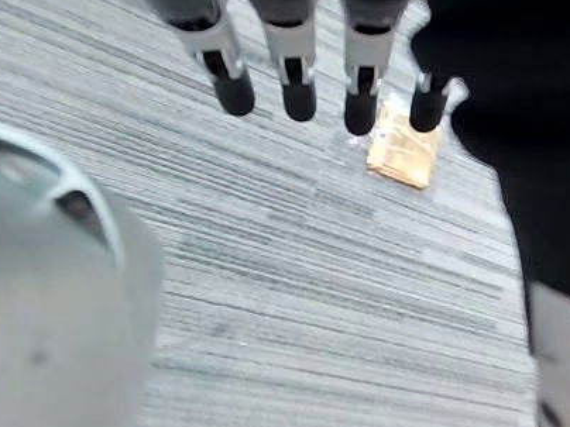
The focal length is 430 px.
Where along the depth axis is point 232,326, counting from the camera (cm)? 56.5
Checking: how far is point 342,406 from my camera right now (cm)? 59.8
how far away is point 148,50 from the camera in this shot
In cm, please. 55.1
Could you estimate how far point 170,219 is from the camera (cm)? 55.0
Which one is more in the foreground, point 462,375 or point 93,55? point 93,55
